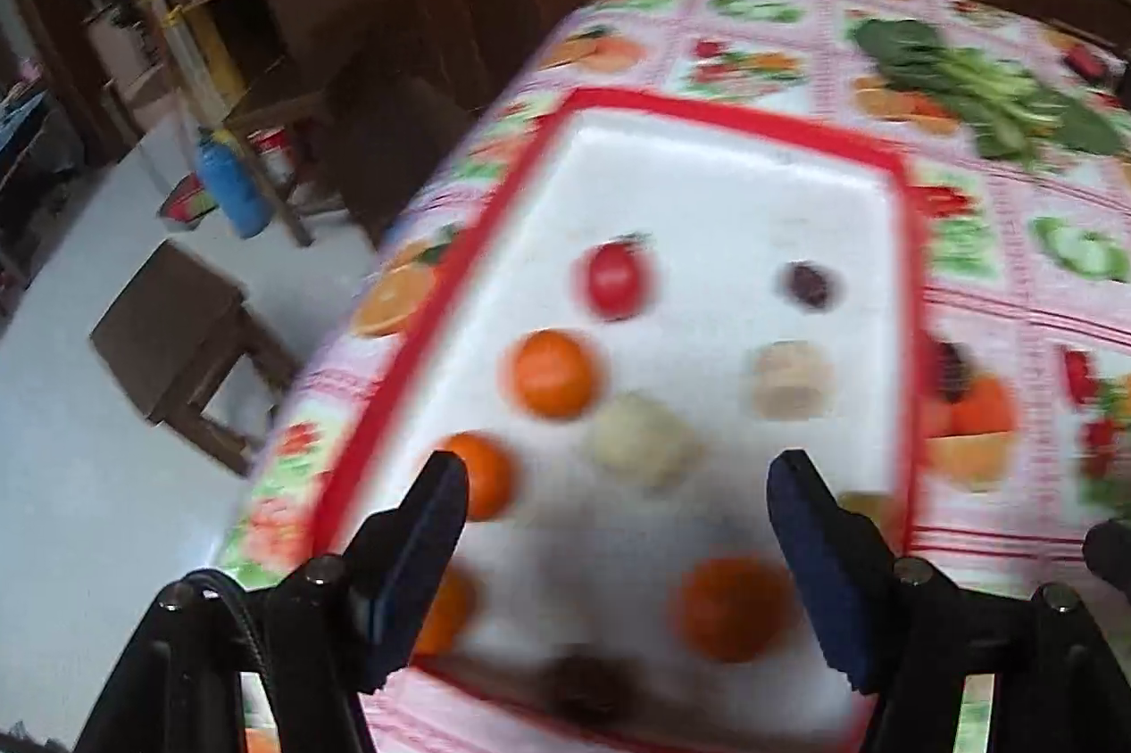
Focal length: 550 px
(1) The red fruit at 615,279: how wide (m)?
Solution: approximately 0.029 m
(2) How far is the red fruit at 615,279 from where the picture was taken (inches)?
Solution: approximately 8.8 in
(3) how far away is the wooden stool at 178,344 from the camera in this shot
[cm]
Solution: approximately 62.5 cm
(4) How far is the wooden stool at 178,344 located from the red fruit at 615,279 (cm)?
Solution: approximately 76.7 cm
